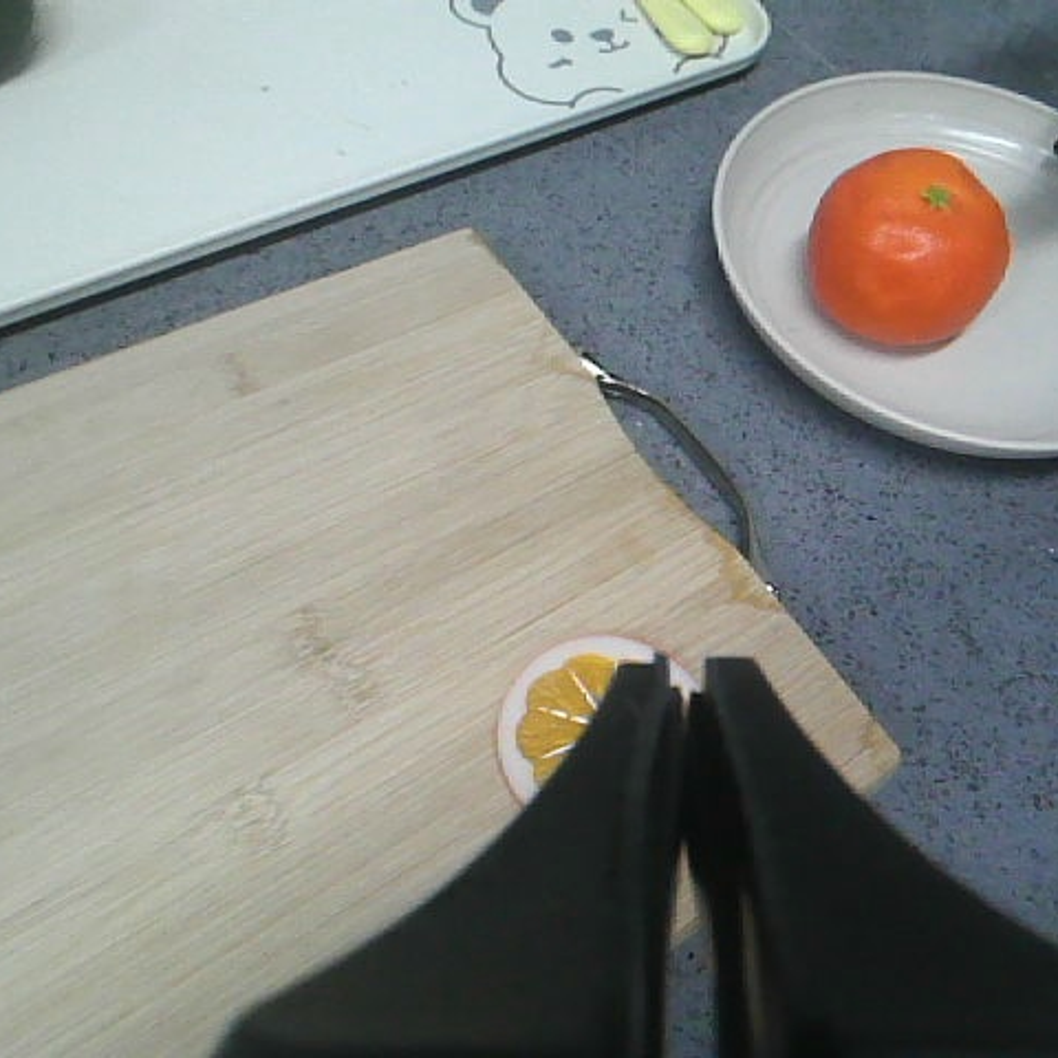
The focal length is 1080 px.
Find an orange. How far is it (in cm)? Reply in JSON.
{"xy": [911, 243], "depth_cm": 37.0}
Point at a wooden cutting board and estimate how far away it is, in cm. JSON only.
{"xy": [289, 530], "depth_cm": 31.4}
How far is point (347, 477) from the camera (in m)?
0.327
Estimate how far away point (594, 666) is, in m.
0.297
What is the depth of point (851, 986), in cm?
6.2
